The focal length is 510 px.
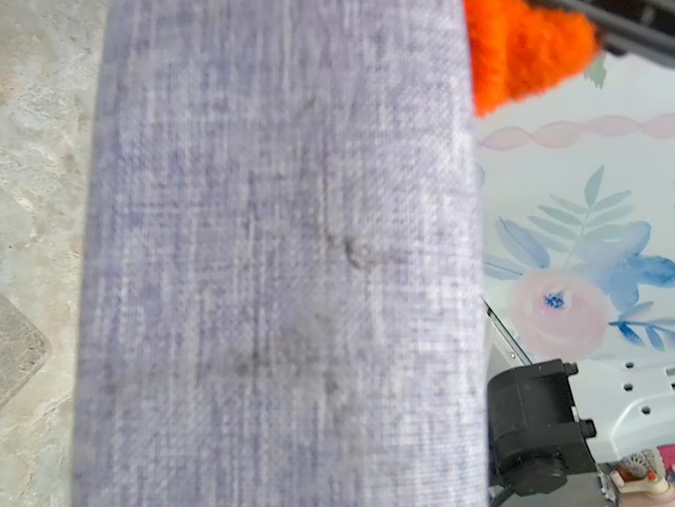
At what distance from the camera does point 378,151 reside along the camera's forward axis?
2.68 inches

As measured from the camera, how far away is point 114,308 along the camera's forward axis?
0.062m

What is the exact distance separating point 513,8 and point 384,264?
0.068 metres

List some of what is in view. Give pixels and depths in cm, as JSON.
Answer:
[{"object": "eyeglass case", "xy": [278, 289], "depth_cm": 6.3}, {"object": "cloth", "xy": [528, 29], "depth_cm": 11.0}]

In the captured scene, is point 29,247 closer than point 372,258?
No

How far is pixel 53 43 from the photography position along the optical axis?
1.281ft

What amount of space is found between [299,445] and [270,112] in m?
0.040

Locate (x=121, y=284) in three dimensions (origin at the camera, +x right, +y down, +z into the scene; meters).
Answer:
(-0.028, 0.004, 0.063)

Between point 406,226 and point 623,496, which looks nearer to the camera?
point 406,226

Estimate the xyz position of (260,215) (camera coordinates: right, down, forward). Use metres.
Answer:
(-0.010, -0.004, 0.065)

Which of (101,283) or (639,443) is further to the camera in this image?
(639,443)

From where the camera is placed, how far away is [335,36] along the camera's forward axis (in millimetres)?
70

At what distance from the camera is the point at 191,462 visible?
6.0cm

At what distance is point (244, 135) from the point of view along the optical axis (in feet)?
0.217

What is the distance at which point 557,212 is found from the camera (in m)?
0.676

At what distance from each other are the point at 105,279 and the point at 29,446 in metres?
0.250

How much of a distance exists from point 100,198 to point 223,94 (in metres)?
0.021

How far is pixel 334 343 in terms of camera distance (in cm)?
6.3
